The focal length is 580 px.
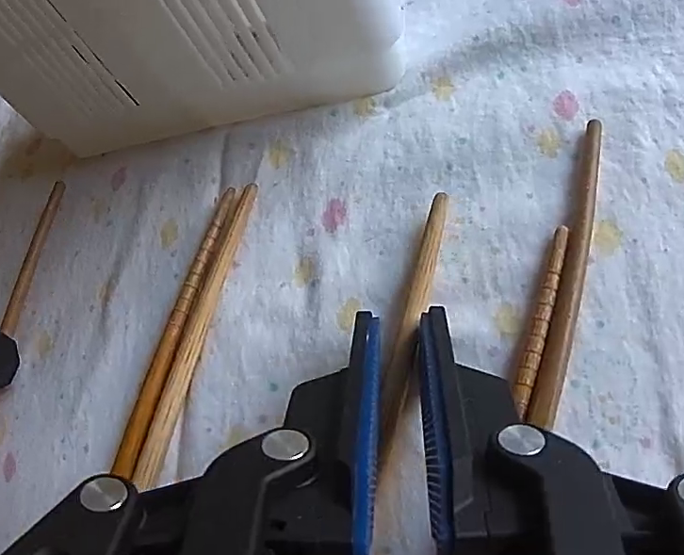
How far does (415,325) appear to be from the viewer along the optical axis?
133mm

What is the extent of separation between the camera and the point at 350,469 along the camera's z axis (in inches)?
3.34

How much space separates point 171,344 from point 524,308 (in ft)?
0.301

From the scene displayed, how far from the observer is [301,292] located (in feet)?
0.489

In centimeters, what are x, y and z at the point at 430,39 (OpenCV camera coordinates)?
(2.7, -7.3, 16.8)

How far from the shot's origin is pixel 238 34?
142mm

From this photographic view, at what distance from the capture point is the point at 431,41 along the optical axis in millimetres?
167

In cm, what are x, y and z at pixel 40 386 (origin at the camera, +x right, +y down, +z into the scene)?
(-9.7, 3.8, 16.8)

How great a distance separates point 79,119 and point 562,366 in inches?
6.54

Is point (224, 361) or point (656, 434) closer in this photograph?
point (656, 434)

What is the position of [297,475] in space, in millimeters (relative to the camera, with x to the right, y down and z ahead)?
(-7, 29, 82)

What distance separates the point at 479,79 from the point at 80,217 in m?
0.141

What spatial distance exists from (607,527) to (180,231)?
142mm

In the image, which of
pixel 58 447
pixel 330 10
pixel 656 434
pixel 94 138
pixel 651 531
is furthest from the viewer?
pixel 94 138

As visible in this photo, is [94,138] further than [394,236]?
Yes

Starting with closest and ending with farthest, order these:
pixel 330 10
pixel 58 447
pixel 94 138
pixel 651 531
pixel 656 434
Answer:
1. pixel 651 531
2. pixel 656 434
3. pixel 330 10
4. pixel 58 447
5. pixel 94 138

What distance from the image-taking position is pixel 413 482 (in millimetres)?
121

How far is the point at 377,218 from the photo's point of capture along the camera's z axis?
0.494ft

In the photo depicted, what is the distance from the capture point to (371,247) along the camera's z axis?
0.484 ft

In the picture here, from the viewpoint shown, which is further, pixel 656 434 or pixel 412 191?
pixel 412 191

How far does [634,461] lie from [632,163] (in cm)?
7.3

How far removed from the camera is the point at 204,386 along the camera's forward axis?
0.147 meters

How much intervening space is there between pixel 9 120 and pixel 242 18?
0.558 feet
